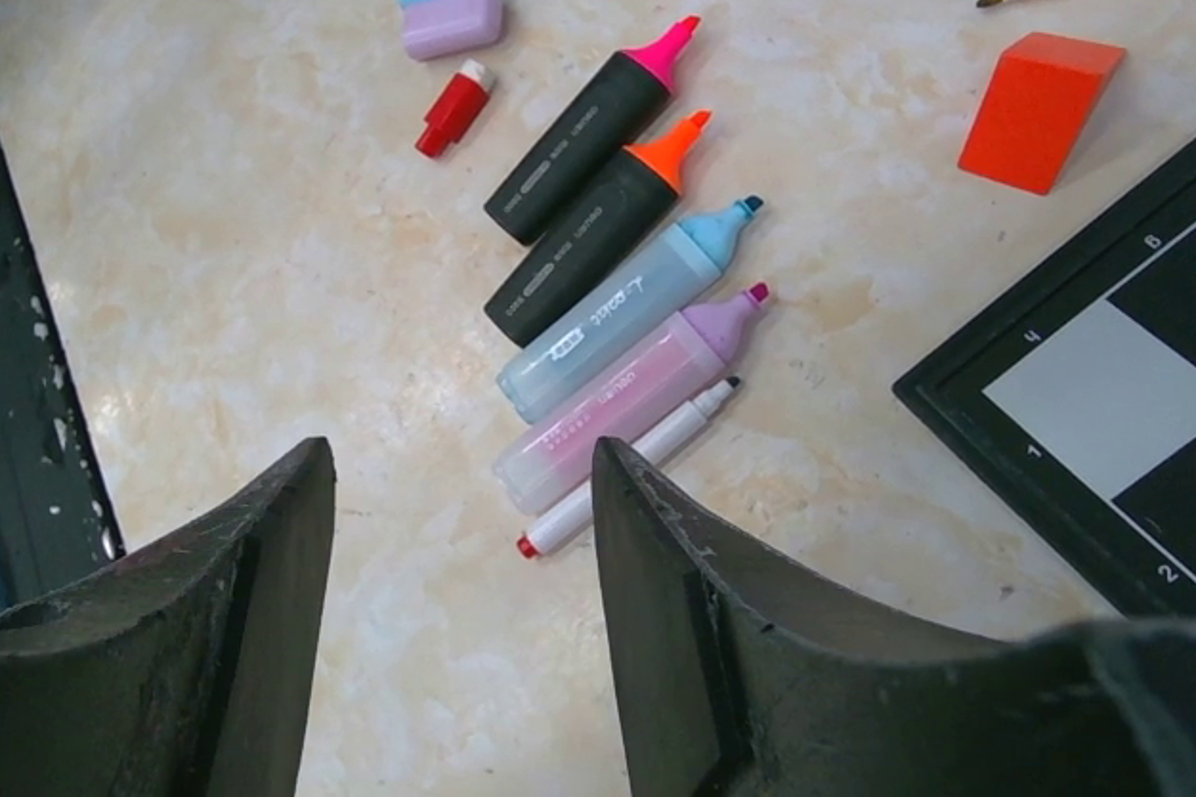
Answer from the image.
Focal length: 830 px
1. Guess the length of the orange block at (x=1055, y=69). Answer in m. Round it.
~0.04 metres
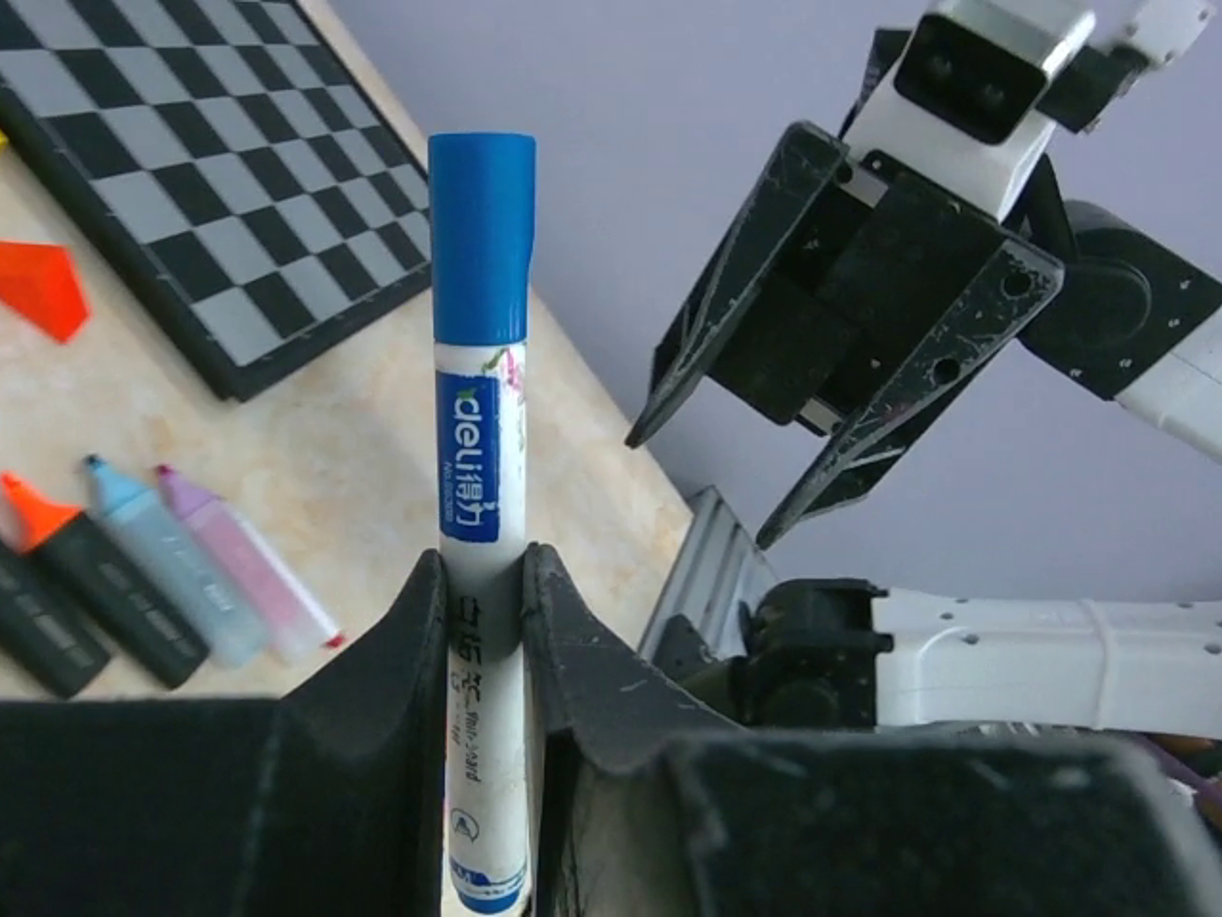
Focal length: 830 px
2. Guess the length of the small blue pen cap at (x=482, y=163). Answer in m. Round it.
~0.03 metres
